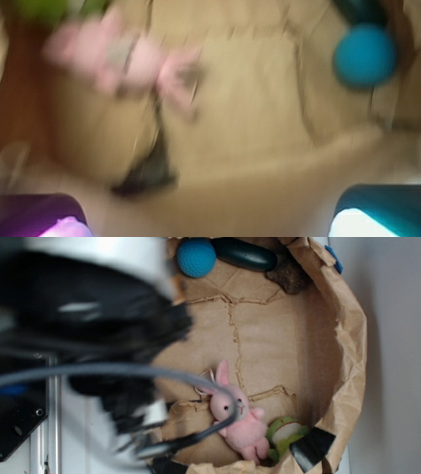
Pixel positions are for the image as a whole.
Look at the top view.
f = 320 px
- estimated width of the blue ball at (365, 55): 4 centimetres
